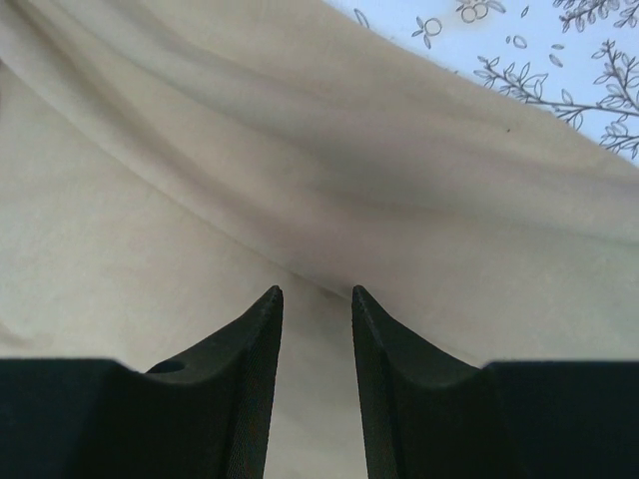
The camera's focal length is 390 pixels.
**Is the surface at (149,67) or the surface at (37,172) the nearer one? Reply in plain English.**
The surface at (149,67) sits closer.

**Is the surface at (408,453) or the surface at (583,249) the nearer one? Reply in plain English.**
The surface at (408,453) sits closer.

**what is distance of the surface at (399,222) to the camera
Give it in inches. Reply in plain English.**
The camera is 6.2 inches from the surface at (399,222).

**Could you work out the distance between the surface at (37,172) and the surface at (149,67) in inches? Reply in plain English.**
Somewhere around 3.1 inches.

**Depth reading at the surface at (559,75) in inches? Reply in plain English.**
5.4 inches, roughly.

